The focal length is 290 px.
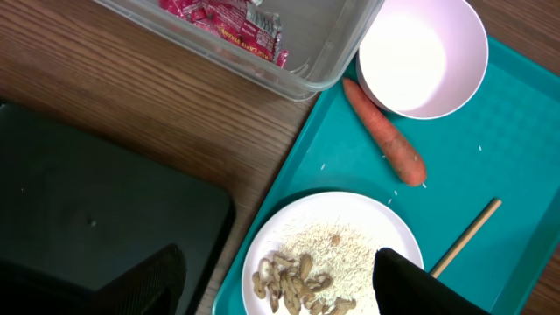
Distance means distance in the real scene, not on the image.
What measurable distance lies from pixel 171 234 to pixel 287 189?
0.128 m

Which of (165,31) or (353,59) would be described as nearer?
(165,31)

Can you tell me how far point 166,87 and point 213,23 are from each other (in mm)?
81

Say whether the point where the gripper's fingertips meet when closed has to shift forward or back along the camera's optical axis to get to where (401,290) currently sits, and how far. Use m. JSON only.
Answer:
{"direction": "back", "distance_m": 0.020}

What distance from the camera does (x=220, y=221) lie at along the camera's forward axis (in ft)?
0.963

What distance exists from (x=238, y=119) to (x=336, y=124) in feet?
0.334

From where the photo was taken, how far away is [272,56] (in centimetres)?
24.5

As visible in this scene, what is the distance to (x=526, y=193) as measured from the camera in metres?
0.313

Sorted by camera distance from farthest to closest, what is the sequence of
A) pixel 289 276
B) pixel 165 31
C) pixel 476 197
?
pixel 476 197 > pixel 289 276 > pixel 165 31

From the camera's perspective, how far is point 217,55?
10.79 inches

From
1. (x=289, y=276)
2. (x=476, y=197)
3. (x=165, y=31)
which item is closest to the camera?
(x=165, y=31)

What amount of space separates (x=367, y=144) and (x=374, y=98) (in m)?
0.056

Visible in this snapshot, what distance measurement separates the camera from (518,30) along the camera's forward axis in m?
0.307

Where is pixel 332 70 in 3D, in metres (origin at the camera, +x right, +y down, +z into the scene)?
(0.037, -0.062, 0.201)

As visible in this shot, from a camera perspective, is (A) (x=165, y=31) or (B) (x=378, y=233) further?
(B) (x=378, y=233)

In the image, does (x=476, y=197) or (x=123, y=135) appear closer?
(x=123, y=135)

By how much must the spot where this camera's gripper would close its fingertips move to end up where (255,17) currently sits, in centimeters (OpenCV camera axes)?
(-2.0, -15.0, 14.0)

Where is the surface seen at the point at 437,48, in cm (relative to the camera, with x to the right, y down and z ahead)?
(16.1, -11.2, 28.9)

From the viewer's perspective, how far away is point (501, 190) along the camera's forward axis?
0.311 meters

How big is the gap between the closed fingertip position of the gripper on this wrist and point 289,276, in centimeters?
20.9

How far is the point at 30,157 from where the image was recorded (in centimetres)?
27.8

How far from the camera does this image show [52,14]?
27.8 cm

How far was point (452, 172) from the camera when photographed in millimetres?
306

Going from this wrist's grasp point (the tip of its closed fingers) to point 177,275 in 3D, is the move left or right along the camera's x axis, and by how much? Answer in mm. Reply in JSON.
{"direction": "left", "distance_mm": 32}

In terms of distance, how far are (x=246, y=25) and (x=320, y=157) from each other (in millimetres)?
144

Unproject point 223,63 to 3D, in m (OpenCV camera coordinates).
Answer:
(-0.056, -0.093, 0.279)

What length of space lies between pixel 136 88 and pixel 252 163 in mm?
140
